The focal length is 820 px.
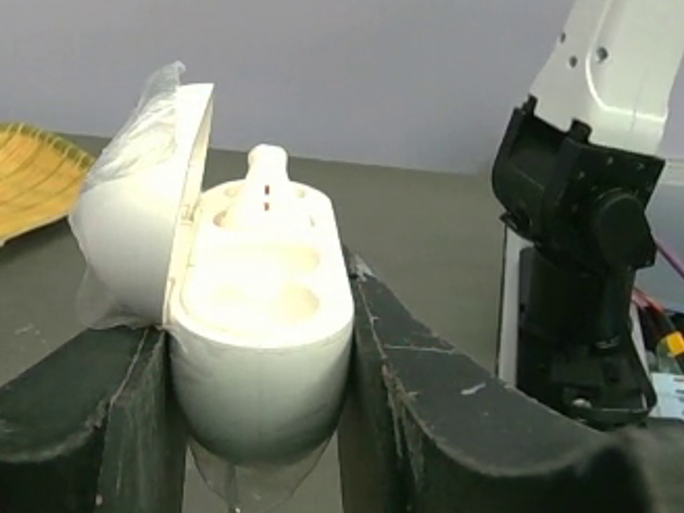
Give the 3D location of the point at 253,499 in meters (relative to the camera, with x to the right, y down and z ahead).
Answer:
(-0.013, 0.033, 0.116)

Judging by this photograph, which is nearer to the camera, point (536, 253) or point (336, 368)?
point (336, 368)

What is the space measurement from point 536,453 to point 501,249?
631 mm

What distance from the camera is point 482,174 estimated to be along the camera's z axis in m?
0.847

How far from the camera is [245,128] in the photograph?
2.850 ft

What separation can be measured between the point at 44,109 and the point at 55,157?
204 millimetres

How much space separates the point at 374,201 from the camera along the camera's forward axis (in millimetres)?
725

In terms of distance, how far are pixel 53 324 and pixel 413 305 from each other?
0.828 ft

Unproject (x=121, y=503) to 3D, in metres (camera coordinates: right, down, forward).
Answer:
(-0.020, 0.022, 0.073)

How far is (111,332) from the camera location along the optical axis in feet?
0.337

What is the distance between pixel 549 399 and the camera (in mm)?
496

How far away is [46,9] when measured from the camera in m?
0.844

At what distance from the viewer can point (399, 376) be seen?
9.2 centimetres

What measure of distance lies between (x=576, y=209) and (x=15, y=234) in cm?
44.2

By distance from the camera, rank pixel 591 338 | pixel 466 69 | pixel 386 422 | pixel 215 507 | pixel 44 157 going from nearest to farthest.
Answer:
1. pixel 386 422
2. pixel 215 507
3. pixel 591 338
4. pixel 44 157
5. pixel 466 69

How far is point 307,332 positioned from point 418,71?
0.737 m

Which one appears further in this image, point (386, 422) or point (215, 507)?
point (215, 507)

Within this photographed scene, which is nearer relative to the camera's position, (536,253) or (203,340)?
(203,340)

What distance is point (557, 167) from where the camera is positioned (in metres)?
0.459

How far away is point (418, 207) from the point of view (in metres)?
0.719

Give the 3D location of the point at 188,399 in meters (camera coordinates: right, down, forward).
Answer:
(-0.020, 0.018, 0.104)

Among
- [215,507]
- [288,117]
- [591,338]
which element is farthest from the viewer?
[288,117]

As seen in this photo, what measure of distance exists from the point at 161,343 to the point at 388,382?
0.097 ft
